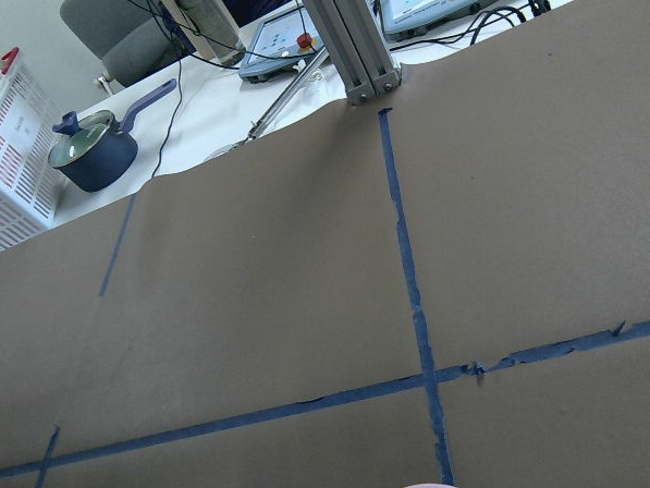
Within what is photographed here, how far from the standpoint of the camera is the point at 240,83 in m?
1.062

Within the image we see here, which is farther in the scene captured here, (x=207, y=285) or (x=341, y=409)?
(x=207, y=285)

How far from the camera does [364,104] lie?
2.038 ft

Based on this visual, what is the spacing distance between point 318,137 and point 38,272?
1.553 feet

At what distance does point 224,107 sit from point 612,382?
0.888 metres

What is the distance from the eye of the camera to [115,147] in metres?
1.036

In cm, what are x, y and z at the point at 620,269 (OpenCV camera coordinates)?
(20.8, 1.8, 35.8)

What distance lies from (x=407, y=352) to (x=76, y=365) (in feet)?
1.302

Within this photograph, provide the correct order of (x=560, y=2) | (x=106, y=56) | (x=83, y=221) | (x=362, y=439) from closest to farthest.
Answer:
(x=362, y=439) → (x=560, y=2) → (x=83, y=221) → (x=106, y=56)

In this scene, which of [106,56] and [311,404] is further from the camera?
[106,56]

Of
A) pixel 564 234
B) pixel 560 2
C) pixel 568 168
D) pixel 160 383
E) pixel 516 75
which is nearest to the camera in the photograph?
pixel 564 234

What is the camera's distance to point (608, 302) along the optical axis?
13.68 inches

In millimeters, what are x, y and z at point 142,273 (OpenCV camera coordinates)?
(-228, 37, 624)

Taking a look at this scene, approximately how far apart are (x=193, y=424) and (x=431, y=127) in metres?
0.379

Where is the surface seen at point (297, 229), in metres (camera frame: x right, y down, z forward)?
(-0.029, -0.016, 0.541)

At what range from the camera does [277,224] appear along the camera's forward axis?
56.1 cm

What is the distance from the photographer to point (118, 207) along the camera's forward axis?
0.757 metres

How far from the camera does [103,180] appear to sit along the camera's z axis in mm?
1045

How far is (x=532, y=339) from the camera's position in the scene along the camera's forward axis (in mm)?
356

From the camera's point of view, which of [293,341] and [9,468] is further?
[9,468]

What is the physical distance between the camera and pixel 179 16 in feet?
3.596

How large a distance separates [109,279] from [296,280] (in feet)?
0.971

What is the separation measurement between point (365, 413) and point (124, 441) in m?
0.245
